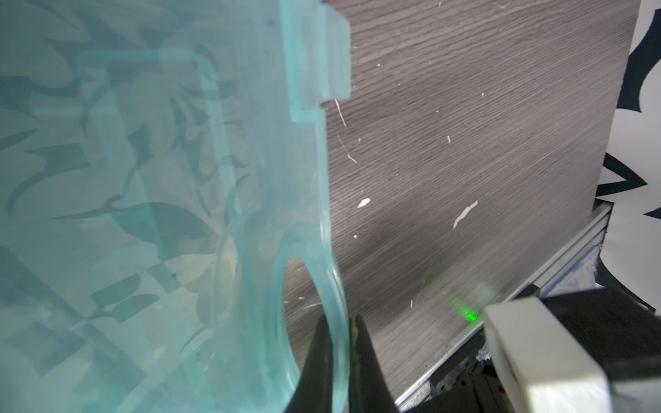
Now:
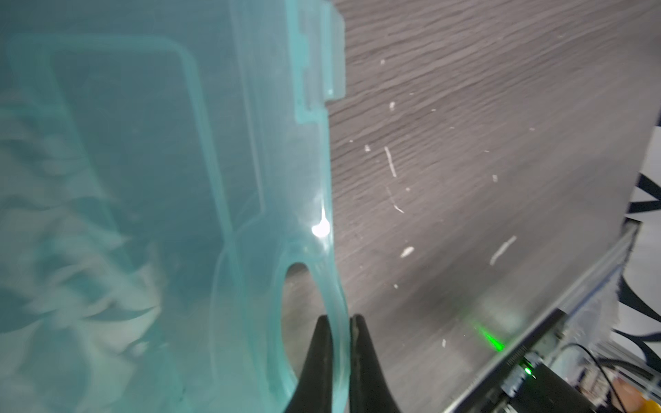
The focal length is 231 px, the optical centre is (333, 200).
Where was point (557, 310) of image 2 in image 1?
[531, 285]
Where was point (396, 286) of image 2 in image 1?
[355, 236]
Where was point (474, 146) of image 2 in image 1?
[424, 105]
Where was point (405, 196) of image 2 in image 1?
[357, 146]
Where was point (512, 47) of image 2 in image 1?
[453, 12]
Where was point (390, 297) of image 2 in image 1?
[351, 247]
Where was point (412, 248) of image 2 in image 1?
[369, 199]
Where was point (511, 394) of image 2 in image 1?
[485, 364]
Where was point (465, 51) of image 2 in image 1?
[406, 12]
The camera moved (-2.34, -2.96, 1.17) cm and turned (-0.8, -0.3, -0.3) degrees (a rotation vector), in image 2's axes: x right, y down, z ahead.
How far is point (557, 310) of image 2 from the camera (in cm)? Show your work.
Match in image 1: (531, 285)
Lens distortion: small, but non-square pixels can throw off triangulation
Depth by eye ≈ 31.3 cm
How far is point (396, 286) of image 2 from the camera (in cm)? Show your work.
Match in image 1: (355, 236)
Lens distortion: small
Corrected for the turn = (355, 236) rotated by (0.8, 0.3, 0.3) degrees = (356, 233)
Shift in y = 233 - 286 = -53 px
Pixels from centre = 233 - 200 = 33 px
Depth = (focal length × move down - pixels from centre × move ahead) / shift = (231 × (-2.96) - 33 × 1.17) / (-53) = (-683.76 - 38.61) / (-53) = -722.37 / (-53) = 13.6 cm
